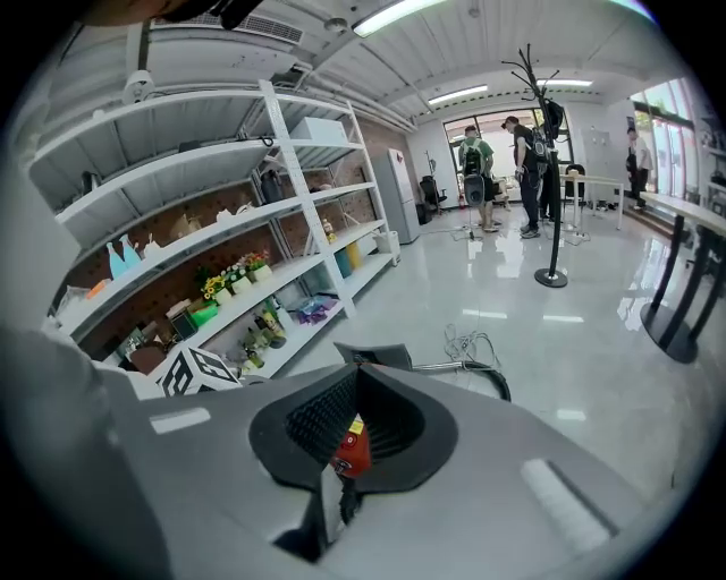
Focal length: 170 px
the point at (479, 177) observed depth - 185 centimetres
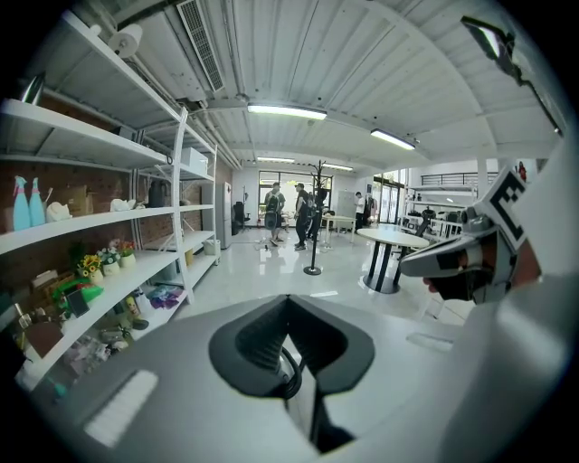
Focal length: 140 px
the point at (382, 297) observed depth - 143 centimetres
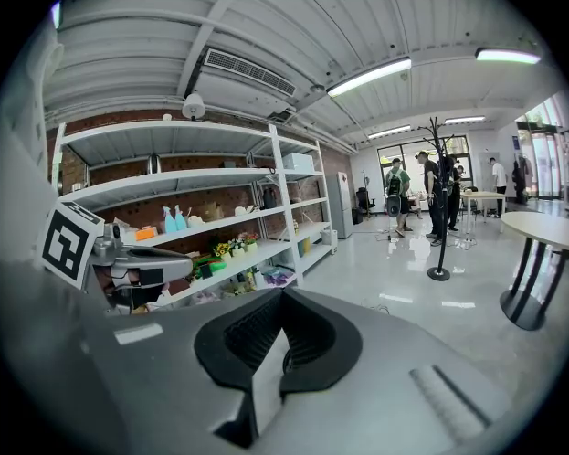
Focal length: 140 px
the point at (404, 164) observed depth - 369 centimetres
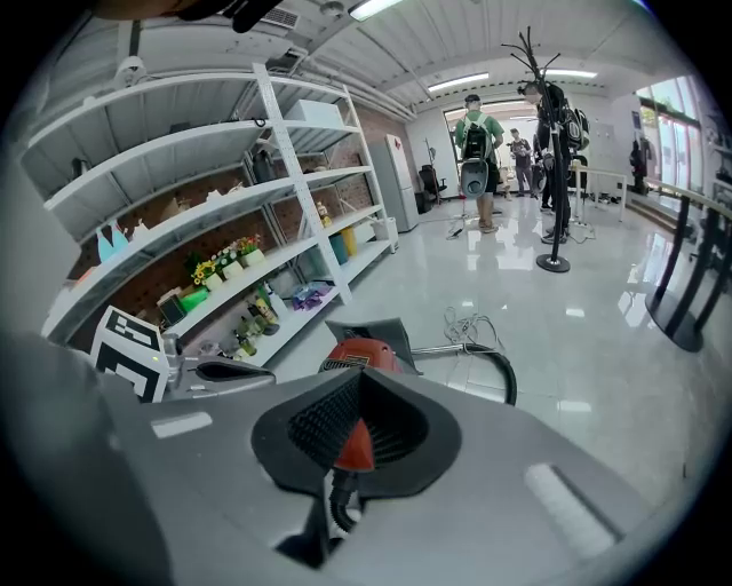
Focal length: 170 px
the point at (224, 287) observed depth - 78 centimetres
